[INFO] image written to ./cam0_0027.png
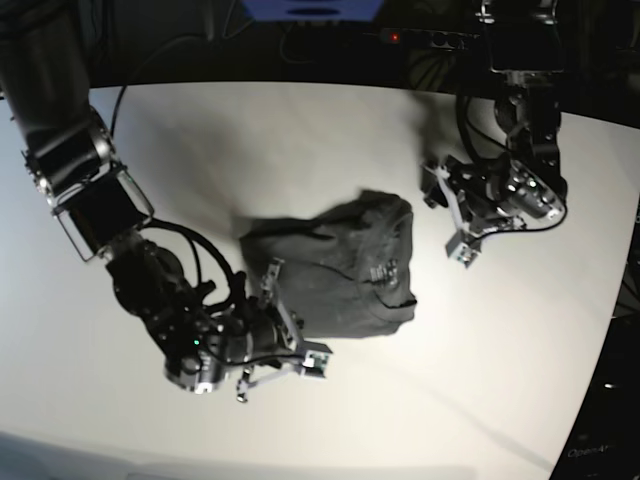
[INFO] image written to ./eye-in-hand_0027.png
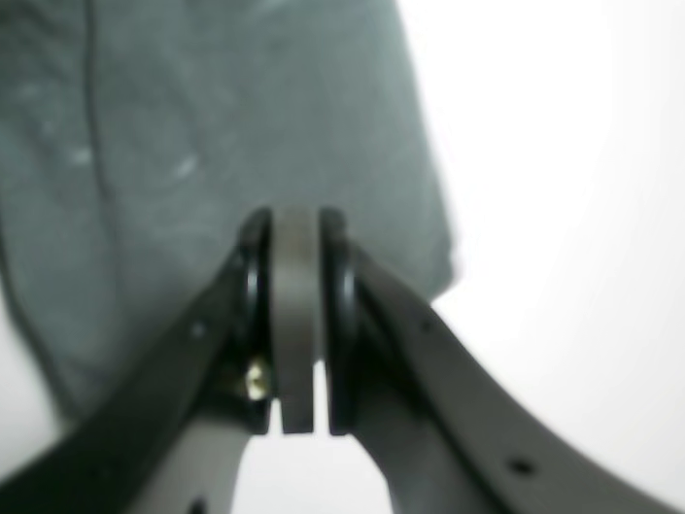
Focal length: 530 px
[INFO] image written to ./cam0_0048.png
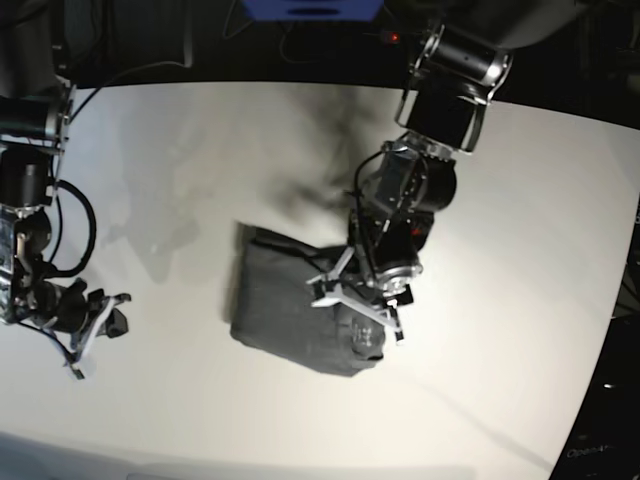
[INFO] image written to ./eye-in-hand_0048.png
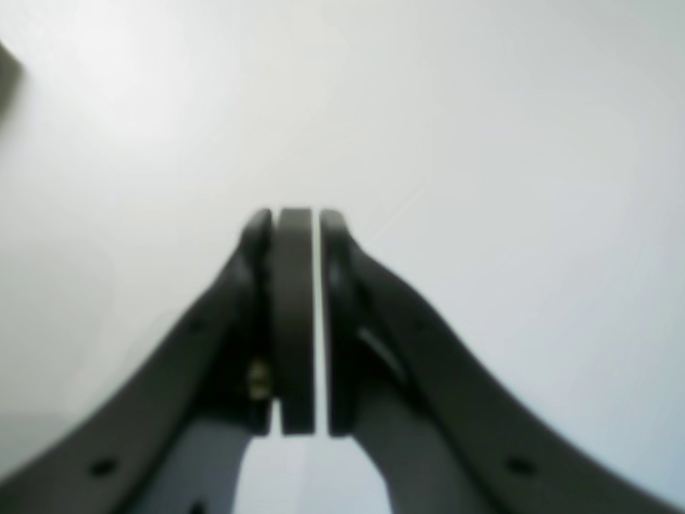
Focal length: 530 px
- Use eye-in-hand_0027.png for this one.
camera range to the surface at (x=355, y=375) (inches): 4
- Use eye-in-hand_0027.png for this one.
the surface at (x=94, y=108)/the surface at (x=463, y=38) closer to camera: surface at (x=94, y=108)
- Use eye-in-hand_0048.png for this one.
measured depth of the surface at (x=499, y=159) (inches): 8
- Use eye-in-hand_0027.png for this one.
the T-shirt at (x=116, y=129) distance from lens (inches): 8
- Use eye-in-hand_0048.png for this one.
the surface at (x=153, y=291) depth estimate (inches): 8
